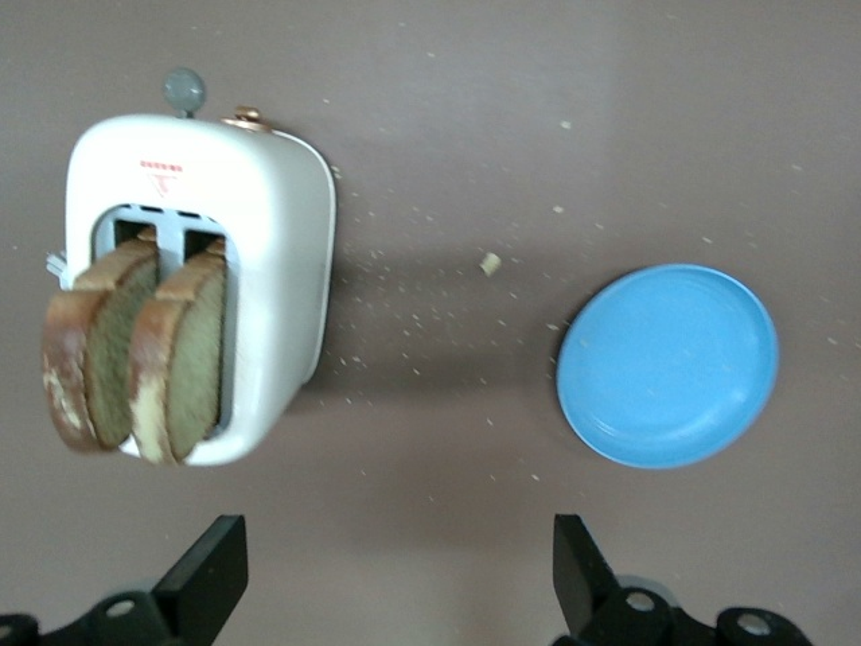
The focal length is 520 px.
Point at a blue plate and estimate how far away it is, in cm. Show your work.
Location: (667, 357)
Edge pixels: (588, 444), (746, 286)
Apparent span = √((746 - 588)² + (444 - 286)²) = 223 px
True span ≈ 19.8 cm
Depth = focal length × true span / apparent span = 520 × 19.8 / 223 = 46.2 cm
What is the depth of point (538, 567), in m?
0.563
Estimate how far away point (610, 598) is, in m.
0.109
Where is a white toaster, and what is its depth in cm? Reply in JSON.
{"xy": [237, 181], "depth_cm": 29.3}
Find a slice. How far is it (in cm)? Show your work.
Location: (175, 353)
Edge pixels: (171, 462), (179, 269)
Apparent span = √((179 - 171)² + (462 - 269)²) = 193 px
True span ≈ 10.3 cm
Depth = focal length × true span / apparent span = 520 × 10.3 / 193 = 27.8 cm
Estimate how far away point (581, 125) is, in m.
0.433
